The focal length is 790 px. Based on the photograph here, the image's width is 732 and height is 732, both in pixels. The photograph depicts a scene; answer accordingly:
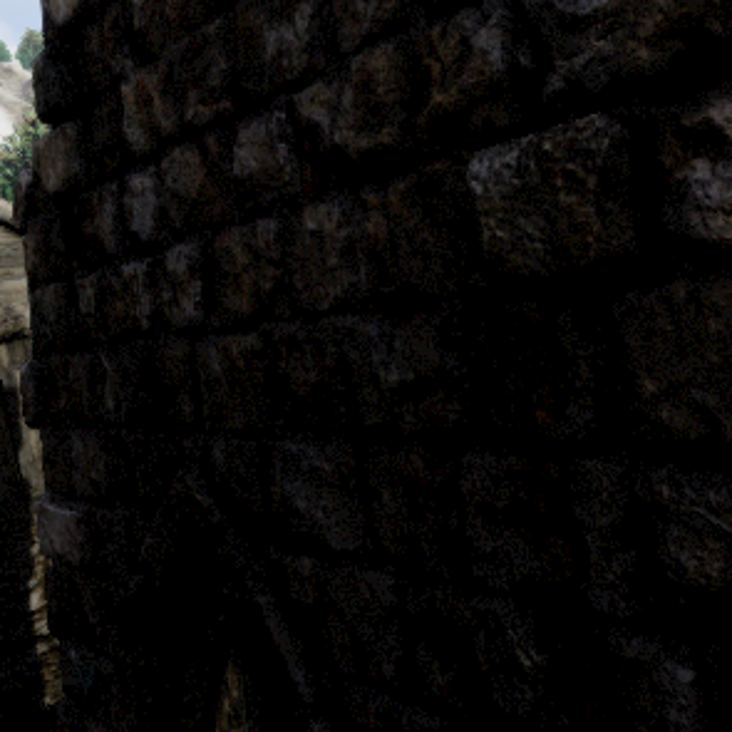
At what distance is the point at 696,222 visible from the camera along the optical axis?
1734 mm

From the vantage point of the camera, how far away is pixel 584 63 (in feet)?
6.18

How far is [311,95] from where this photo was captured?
2.66 meters

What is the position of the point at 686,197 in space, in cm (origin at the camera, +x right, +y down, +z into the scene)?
(71, -38, 174)

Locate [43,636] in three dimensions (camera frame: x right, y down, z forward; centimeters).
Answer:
(-427, 352, 1081)

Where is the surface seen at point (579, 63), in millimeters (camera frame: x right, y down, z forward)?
(524, -750, 1893)

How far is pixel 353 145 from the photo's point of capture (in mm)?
2526

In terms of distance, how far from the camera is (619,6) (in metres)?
1.80

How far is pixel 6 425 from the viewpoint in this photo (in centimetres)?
1056

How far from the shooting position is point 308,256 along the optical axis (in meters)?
2.76

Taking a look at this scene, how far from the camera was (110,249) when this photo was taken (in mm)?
3943

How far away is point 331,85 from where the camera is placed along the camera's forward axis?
2576 mm
